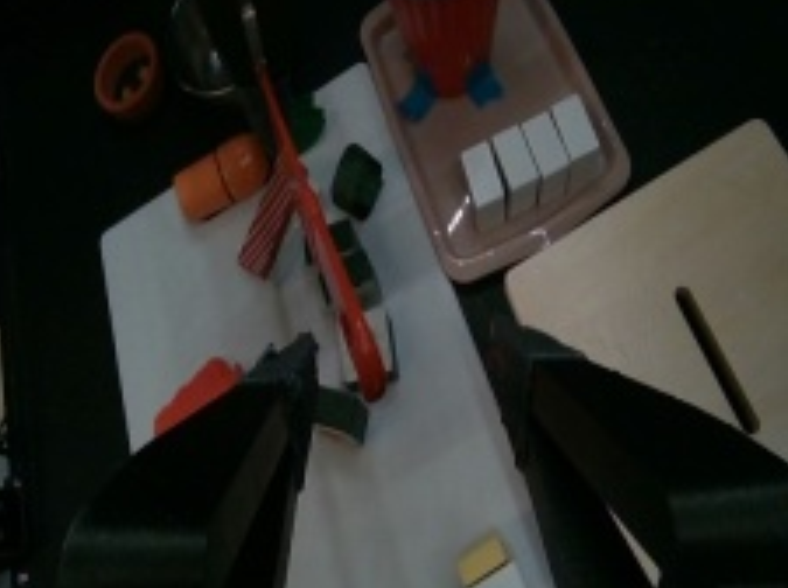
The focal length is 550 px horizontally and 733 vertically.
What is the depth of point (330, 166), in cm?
44.9
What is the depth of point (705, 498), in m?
0.072
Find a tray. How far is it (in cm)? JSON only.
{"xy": [534, 61], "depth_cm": 43.4}
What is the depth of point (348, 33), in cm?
48.7
